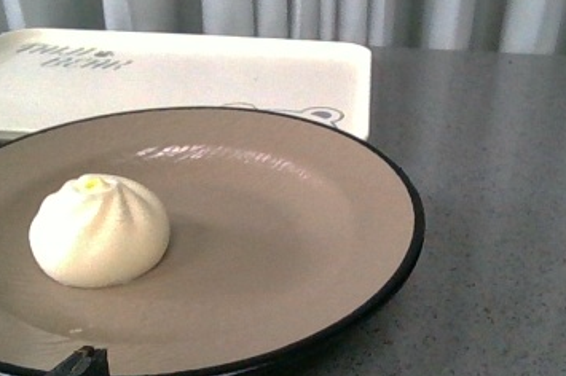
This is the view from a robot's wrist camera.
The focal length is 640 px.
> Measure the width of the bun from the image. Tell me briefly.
About 5.8 centimeters, judging by the image.
